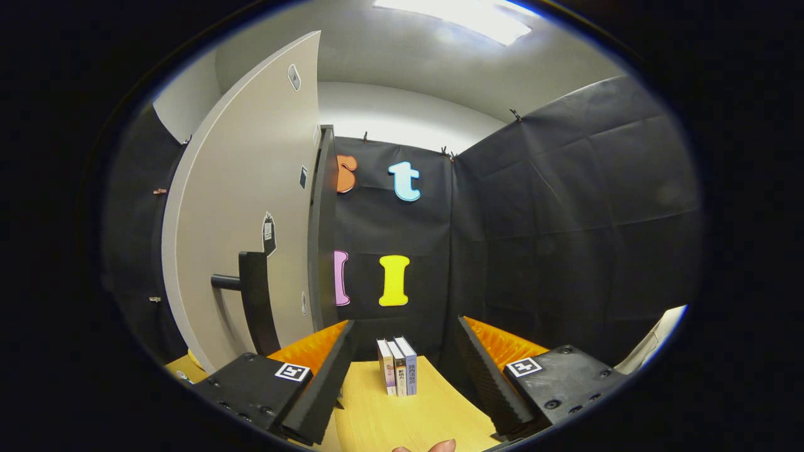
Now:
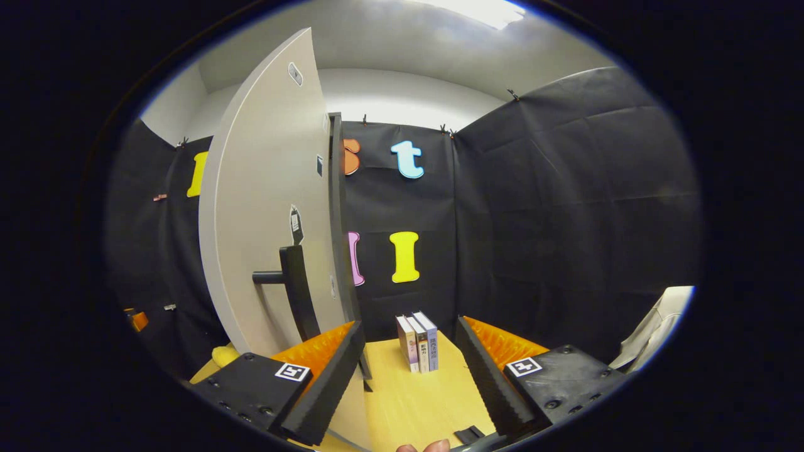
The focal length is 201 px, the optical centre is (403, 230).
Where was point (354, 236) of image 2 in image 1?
[342, 255]
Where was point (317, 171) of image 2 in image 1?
[299, 182]
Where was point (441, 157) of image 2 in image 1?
[440, 181]
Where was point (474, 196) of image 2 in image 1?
[470, 221]
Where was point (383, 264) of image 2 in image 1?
[371, 286]
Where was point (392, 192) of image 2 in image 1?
[386, 214]
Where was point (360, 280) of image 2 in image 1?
[345, 300]
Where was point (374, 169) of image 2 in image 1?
[369, 189]
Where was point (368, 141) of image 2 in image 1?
[366, 160]
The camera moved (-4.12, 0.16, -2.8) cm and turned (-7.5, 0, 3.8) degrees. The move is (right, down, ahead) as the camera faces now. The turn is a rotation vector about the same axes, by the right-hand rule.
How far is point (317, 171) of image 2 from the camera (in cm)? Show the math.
Match in image 1: (299, 182)
Lens distortion: too large to triangulate
Estimated depth ≈ 34.4 cm
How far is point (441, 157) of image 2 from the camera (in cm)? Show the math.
Match in image 1: (440, 181)
Lens distortion: too large to triangulate
Estimated depth ≈ 120.5 cm
